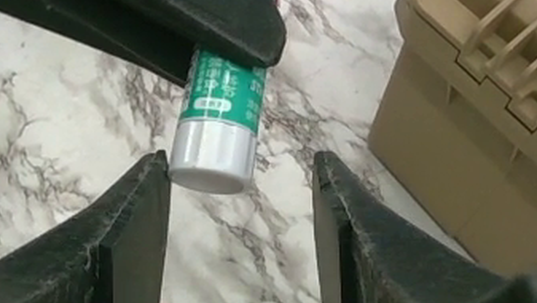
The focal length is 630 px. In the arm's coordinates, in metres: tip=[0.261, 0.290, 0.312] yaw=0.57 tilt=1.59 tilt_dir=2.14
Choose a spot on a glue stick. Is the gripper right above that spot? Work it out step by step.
Glue stick: at (222, 106)
Going straight down, the gripper lands at: (243, 167)
Error right in the image ≈ -0.006 m
Error up in the image ≈ 0.007 m
Image right, in the arm's axes = (cos(yaw), sin(yaw)) = (cos(0.57), sin(0.57)) = (0.842, 0.540)
Image up, in the arm's axes = (-sin(yaw), cos(yaw)) = (-0.540, 0.842)
Move = error right × image right + error up × image up = -0.006 × (0.842, 0.540) + 0.007 × (-0.540, 0.842) = (-0.009, 0.003) m
New position = tip + move = (0.261, 0.290) + (-0.009, 0.003) = (0.252, 0.293) m
Length of the move = √((-0.009)² + 0.003²) = 0.009 m
Lined up (within 0.02 m)? 0.009 < 0.02, so yes
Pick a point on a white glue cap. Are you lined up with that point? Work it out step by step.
White glue cap: at (215, 152)
Going straight down, the gripper lands at: (243, 167)
Error right in the image ≈ -0.007 m
Error up in the image ≈ -0.004 m
Image right, in the arm's axes = (cos(yaw), sin(yaw)) = (cos(0.57), sin(0.57)) = (0.842, 0.540)
Image up, in the arm's axes = (-sin(yaw), cos(yaw)) = (-0.540, 0.842)
Move = error right × image right + error up × image up = -0.007 × (0.842, 0.540) + (-0.004) × (-0.540, 0.842) = (-0.004, -0.007) m
New position = tip + move = (0.261, 0.290) + (-0.004, -0.007) = (0.257, 0.283) m
Length of the move = √((-0.004)² + (-0.007)²) = 0.008 m
Lined up (within 0.02 m)? 0.008 < 0.02, so yes
